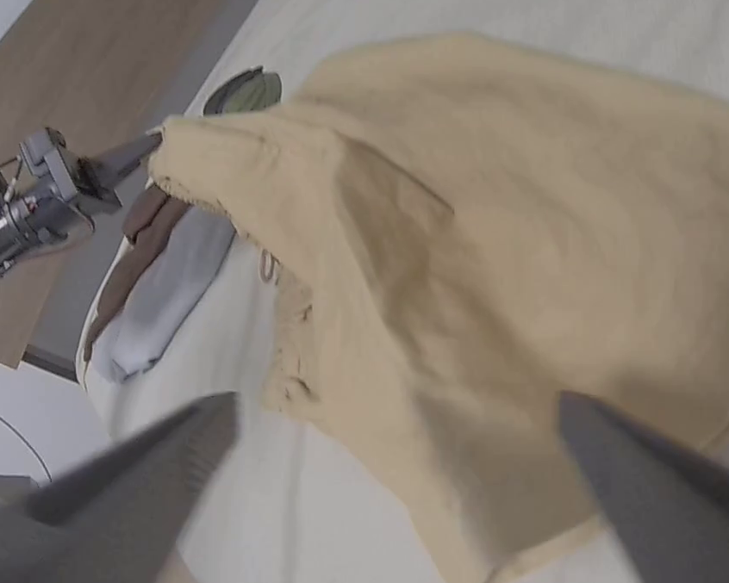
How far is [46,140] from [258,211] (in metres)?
0.233

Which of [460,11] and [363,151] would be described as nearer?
[363,151]

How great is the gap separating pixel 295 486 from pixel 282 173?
208mm

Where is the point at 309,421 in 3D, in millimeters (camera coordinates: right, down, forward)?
(-36, 86, 301)

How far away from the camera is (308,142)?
26.2 centimetres

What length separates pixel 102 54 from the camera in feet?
2.922

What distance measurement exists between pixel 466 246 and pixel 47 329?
105.6 centimetres

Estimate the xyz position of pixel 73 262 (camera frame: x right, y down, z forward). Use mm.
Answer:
(-661, -36, 931)

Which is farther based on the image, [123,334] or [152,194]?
[152,194]

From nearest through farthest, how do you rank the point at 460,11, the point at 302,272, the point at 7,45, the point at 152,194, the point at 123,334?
the point at 302,272
the point at 460,11
the point at 123,334
the point at 152,194
the point at 7,45

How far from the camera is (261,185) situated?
0.956ft

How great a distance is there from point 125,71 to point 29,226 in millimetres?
803

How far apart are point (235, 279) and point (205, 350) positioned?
8.1 centimetres

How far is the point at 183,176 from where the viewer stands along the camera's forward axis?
0.330m

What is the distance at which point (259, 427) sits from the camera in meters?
0.350

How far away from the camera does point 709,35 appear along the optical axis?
16.5 cm

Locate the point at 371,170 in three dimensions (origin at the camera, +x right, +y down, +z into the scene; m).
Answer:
(0.003, -0.062, 0.225)

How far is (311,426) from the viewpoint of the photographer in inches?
12.22

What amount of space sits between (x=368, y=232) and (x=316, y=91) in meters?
0.136

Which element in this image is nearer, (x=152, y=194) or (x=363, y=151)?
(x=363, y=151)

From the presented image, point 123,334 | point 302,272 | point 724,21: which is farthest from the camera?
point 123,334

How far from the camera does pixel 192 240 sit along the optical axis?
544 mm

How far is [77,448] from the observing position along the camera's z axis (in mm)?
975
